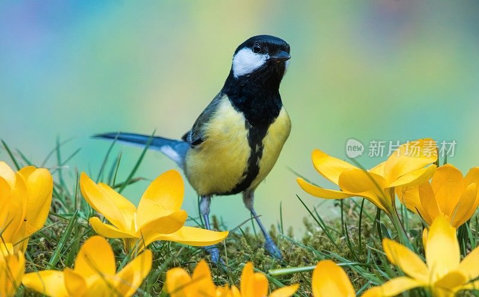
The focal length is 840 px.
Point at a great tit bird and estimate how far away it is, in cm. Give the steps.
Location: (233, 132)
Edges: (208, 251), (276, 38)
Span in the image = sqrt((276 - 208)^2 + (251 - 38)^2) = 224 px
Physical span: about 11.6 cm
Depth = focal length * physical span / span in the image = 840 * 11.6 / 224 = 43.5 cm
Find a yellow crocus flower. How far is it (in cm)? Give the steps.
Location: (146, 215)
Edges: (83, 196), (227, 232)
Span in the image = sqrt((227 - 83)^2 + (232 - 196)^2) = 148 px
Physical span: about 5.3 cm
Depth = focal length * physical span / span in the image = 840 * 5.3 / 148 = 30.1 cm
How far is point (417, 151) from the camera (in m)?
0.319
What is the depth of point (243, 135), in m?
0.427
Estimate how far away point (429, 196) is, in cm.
31.2
